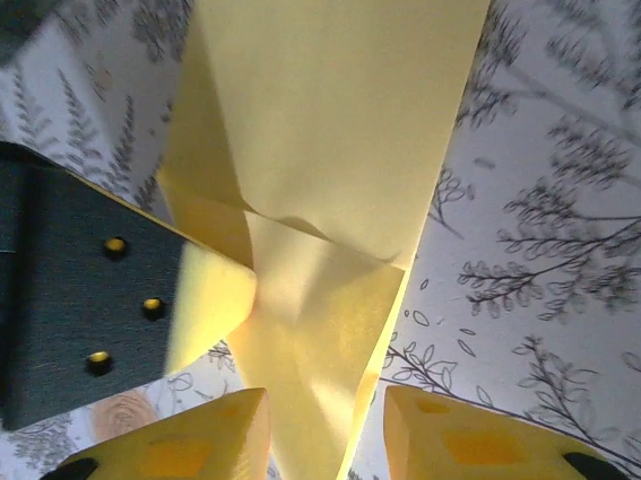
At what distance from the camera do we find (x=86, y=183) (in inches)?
3.83

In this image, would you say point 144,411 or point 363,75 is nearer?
point 363,75

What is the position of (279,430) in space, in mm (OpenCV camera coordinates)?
(-13, 63, 145)

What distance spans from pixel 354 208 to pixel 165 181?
0.242 ft

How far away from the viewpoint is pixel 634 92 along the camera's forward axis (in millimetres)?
98

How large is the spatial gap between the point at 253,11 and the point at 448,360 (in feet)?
0.400

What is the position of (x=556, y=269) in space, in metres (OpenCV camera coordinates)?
(0.058, 0.007, 0.107)

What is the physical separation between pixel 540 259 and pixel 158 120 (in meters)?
0.134

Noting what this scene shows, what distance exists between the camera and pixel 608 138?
0.332 ft

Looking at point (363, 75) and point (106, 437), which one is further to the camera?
point (106, 437)

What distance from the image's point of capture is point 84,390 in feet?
0.332

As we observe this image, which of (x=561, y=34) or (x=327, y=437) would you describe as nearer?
(x=561, y=34)

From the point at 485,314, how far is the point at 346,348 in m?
0.041

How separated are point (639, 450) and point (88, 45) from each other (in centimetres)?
22.2

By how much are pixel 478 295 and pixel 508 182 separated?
3.0 cm

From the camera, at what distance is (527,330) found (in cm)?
11.1

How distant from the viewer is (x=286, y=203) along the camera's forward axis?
5.46 inches

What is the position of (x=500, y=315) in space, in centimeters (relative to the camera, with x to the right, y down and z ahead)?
(4.7, 2.0, 11.4)

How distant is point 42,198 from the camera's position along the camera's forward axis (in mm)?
92

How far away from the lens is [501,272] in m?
0.113

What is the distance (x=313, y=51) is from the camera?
132 millimetres

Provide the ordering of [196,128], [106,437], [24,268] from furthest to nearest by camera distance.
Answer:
1. [106,437]
2. [196,128]
3. [24,268]

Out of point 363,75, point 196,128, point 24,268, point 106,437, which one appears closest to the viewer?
point 24,268
